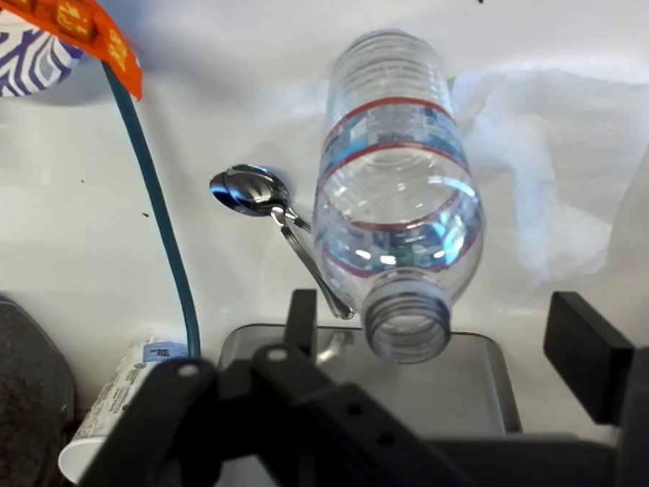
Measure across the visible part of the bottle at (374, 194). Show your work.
Actual size ≈ 5.8 cm
Endpoints: (316, 190), (480, 202)
Apparent size = √((480 - 316)² + (202 - 190)²) = 164 px
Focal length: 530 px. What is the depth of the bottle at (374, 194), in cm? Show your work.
Distance = focal length × actual size / apparent size = 530 × 5.8 / 164 = 18.7 cm
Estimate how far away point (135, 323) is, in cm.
45.7
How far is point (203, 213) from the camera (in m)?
0.372
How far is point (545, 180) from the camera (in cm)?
33.5
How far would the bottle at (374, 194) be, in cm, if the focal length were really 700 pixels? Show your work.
Distance = focal length × actual size / apparent size = 700 × 5.8 / 164 = 24.8 cm
